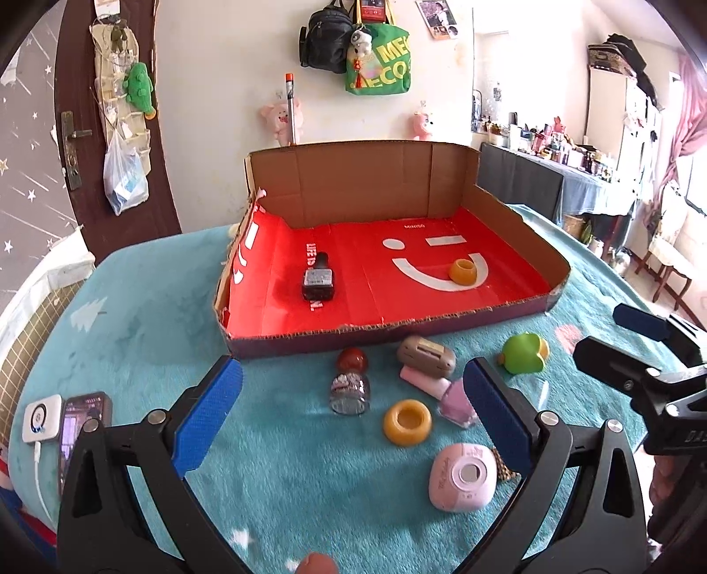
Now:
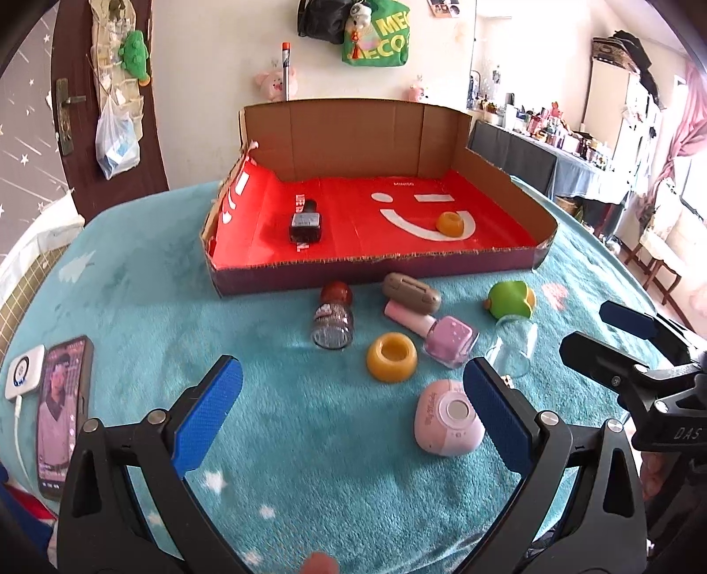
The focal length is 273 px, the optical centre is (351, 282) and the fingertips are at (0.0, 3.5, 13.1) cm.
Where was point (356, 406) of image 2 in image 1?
[374, 470]
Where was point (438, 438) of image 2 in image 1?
[450, 499]
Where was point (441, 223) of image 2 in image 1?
[454, 271]
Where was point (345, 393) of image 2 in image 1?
[363, 458]
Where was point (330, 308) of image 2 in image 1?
[347, 379]
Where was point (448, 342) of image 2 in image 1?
[462, 406]
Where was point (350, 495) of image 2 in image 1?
[369, 549]
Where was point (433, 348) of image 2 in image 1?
[448, 411]
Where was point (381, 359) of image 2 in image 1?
[397, 427]
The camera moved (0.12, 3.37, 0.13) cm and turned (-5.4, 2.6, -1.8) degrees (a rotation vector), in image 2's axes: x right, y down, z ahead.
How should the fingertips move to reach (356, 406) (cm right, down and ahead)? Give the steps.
Same point in image 1: (374, 470)
Lens distortion: too large to triangulate
Estimated depth ≈ 16.7 cm
Right of the camera ≈ 0.4 cm
Down from the camera ≈ 8.2 cm
Offset = (right, down, depth) − fingertips = (0.4, 8.2, 16.7) − (0.0, 3.5, 13.1) = (0.4, 4.7, 3.6) cm
If I closed now, would that point be between the fingertips? no
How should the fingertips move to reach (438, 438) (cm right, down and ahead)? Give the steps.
Same point in image 1: (450, 499)
Lens distortion: too large to triangulate
Estimated depth ≈ 13.2 cm
Right of the camera ≈ 5.0 cm
Down from the camera ≈ 9.0 cm
Offset = (right, down, depth) − fingertips = (5.0, 9.0, 13.2) − (0.0, 3.5, 13.1) = (5.0, 5.5, 0.1) cm
If I closed now, would that point be between the fingertips? no
